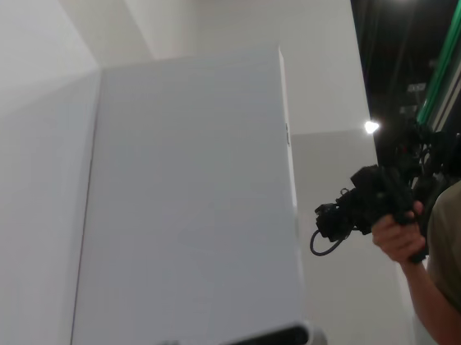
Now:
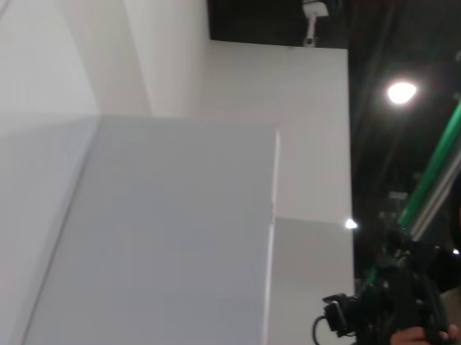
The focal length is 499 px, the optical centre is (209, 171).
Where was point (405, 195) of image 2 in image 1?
[423, 85]
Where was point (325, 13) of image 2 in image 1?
out of view
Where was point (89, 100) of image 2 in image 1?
[86, 56]
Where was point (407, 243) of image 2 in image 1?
[428, 137]
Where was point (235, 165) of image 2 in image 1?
[243, 94]
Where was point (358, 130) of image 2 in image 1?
[366, 27]
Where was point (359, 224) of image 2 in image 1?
[381, 124]
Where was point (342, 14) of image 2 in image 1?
out of view
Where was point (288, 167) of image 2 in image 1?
[298, 81]
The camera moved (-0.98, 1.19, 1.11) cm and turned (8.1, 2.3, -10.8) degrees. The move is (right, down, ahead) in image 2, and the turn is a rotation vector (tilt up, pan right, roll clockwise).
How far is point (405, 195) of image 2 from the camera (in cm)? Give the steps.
Same point in image 1: (423, 85)
Lens distortion: small
Corrected for the turn = (423, 85) rotated by (-8.1, -2.3, 10.8) degrees = (403, 195)
Shift in x = 403 - 405 = -2 px, too small to triangulate
Depth ≈ 513.9 cm
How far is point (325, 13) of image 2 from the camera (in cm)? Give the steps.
Same point in image 1: out of view, so can't triangulate
Depth ≈ 271.2 cm
